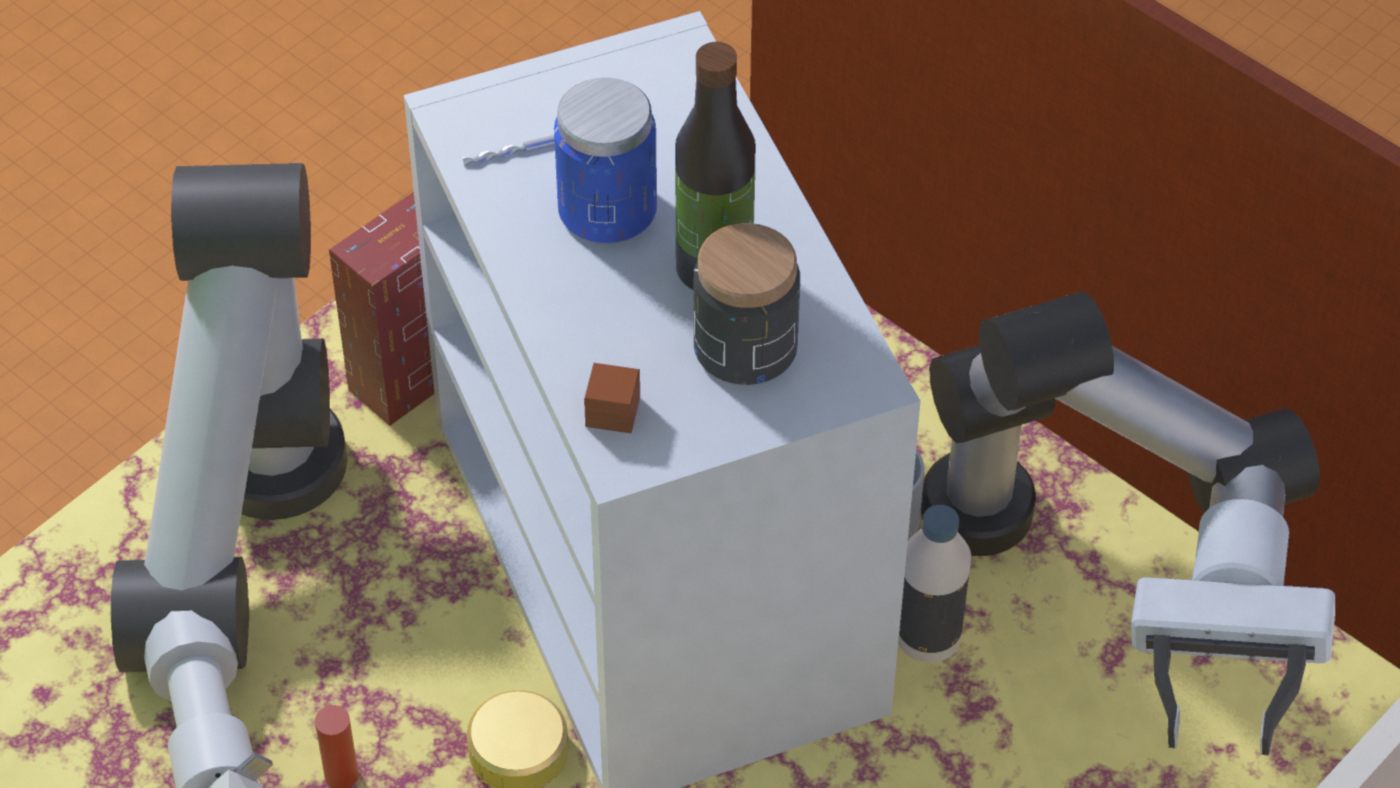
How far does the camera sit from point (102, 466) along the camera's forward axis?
3.738 metres

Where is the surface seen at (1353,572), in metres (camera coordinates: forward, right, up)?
(3.170, 0.660, -0.180)

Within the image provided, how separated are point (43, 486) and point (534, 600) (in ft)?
3.809

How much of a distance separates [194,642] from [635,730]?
1.267 ft

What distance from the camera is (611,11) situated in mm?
4212

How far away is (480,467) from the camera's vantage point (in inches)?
111.76

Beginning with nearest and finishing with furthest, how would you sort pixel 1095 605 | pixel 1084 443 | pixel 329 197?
pixel 1095 605 → pixel 1084 443 → pixel 329 197

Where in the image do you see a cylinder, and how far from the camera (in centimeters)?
(336, 746), 259.5 centimeters

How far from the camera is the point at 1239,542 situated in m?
2.497

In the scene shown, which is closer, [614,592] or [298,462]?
[614,592]

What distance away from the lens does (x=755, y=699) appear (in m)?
2.589

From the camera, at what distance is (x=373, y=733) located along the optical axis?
105.64 inches

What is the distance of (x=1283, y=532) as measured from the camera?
8.291ft

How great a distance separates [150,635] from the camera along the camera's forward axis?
2659 mm

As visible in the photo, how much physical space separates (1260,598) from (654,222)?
0.562 m

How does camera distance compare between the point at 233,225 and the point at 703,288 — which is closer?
the point at 703,288

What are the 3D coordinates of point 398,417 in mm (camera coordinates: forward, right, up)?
(2889, -278, -22)

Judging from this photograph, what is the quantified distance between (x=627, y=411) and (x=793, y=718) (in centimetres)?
43.6
